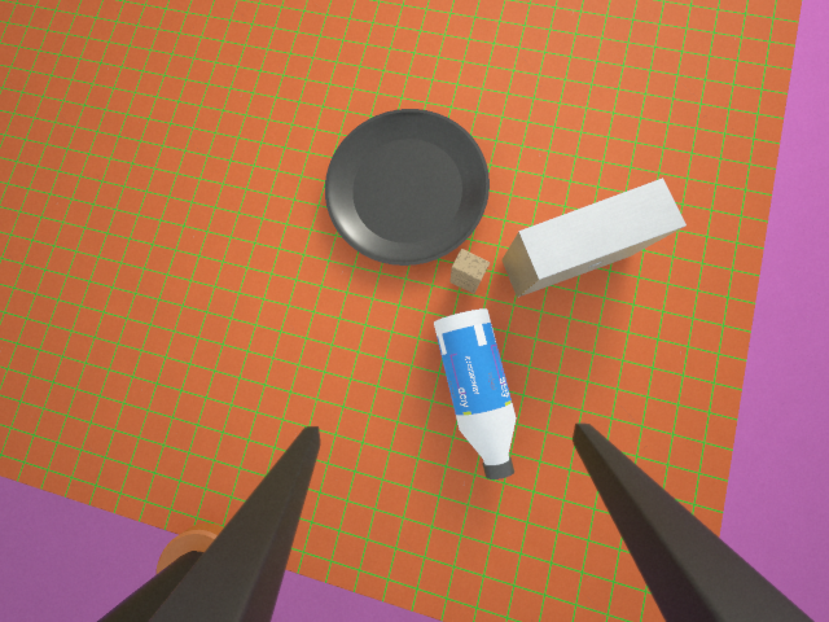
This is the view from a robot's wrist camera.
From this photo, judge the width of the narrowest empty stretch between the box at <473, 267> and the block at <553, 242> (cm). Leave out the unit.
2.9
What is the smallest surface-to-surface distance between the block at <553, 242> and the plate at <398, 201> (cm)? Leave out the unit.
4.4
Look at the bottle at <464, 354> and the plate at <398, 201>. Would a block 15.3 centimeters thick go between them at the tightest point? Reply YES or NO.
NO
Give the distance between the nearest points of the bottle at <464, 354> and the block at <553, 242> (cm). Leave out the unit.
4.2
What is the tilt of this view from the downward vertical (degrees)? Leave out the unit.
9
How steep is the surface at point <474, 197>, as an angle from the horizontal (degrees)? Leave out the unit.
26
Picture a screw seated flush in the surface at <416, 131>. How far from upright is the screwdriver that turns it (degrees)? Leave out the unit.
23
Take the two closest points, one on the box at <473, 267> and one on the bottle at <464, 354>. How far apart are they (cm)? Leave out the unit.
2.4
